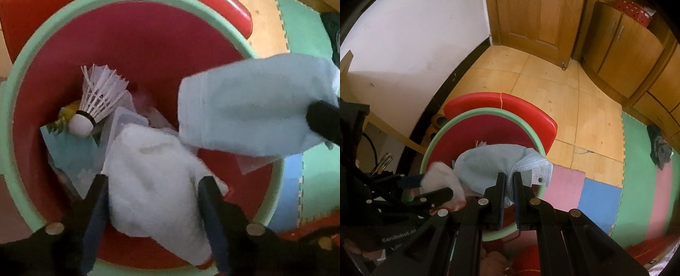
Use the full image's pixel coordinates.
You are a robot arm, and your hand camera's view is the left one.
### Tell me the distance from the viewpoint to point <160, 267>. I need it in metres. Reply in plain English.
Looking through the camera, point <160, 267> is about 0.156 m away.

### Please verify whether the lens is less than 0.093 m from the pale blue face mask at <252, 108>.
no

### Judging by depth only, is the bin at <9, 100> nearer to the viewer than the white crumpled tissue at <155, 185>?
no

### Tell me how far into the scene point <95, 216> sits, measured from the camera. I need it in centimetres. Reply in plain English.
The depth of point <95, 216> is 9.4 cm.

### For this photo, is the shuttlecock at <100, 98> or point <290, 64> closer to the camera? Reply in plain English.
Comparing the shuttlecock at <100, 98> and point <290, 64>, the smaller distance from the camera belongs to point <290, 64>.

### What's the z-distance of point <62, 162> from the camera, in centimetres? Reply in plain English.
In camera coordinates, point <62, 162> has a depth of 24.8 cm.

